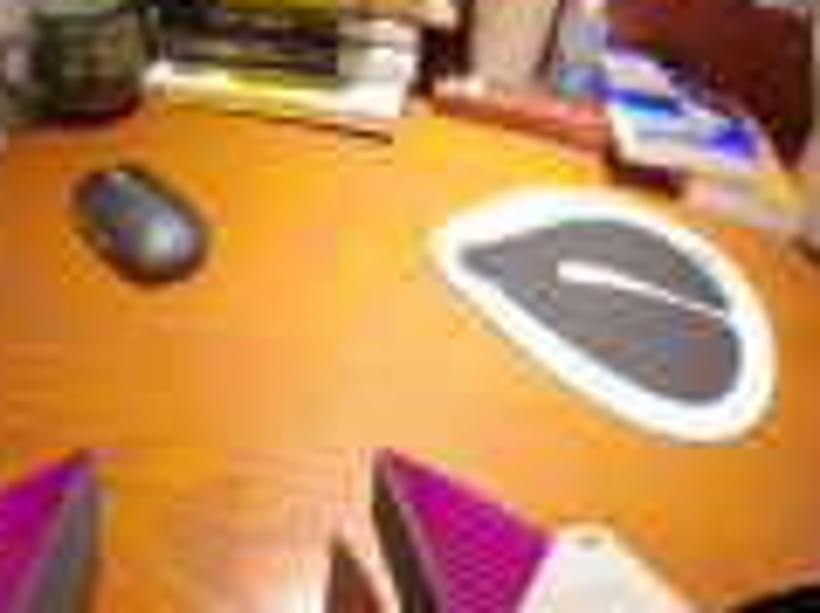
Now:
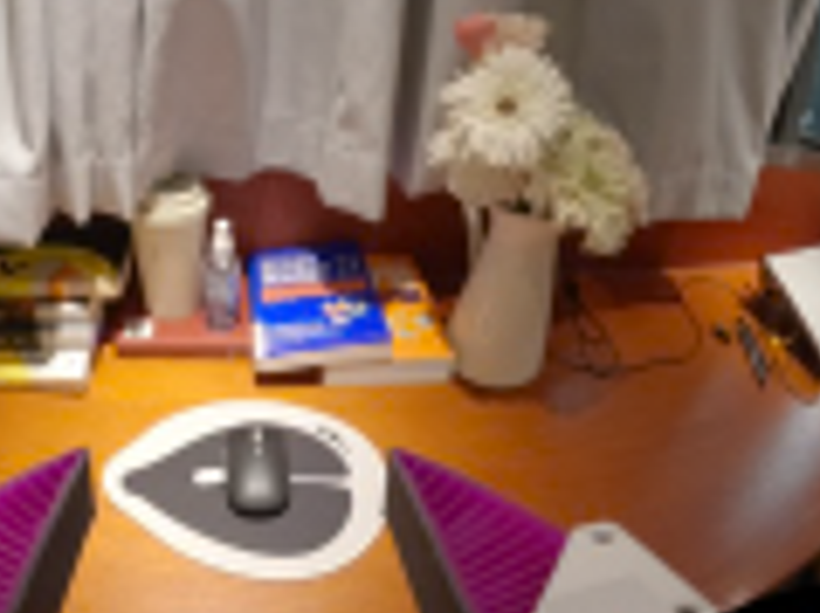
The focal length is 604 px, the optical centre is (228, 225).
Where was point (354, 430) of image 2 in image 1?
[726, 261]
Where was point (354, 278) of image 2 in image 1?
[704, 92]
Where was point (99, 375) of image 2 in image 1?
[411, 126]
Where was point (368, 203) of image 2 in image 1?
out of view
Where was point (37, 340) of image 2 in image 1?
[337, 62]
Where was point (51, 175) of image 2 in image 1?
out of view
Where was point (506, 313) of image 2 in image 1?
out of view
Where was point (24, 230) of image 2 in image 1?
out of view
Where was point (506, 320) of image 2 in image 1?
out of view
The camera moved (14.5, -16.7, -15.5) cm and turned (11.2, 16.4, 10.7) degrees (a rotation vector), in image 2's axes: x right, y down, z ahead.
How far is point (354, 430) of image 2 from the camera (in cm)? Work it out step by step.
Match in image 1: (726, 261)
Lens distortion: too large to triangulate
Depth by eye ≈ 58.1 cm
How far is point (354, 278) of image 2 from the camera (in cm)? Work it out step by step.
Match in image 1: (704, 92)
Lens distortion: too large to triangulate
Depth by eye ≈ 72.2 cm
